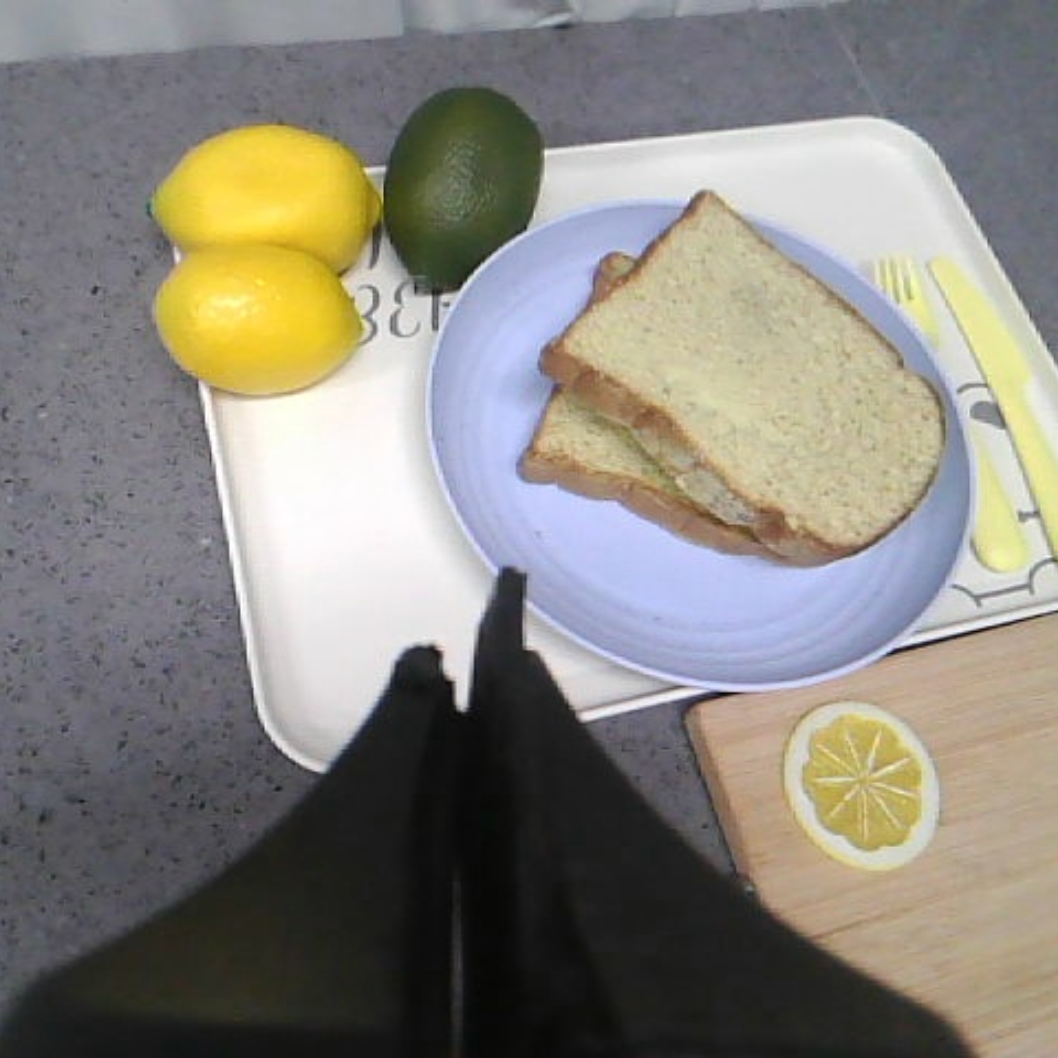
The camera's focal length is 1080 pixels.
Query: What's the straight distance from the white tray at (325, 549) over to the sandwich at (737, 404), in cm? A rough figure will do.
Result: 17
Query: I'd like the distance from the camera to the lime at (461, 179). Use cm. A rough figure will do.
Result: 44
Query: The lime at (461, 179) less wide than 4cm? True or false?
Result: false
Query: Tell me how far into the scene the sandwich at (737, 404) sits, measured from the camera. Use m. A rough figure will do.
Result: 0.40
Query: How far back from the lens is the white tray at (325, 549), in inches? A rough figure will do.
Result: 16
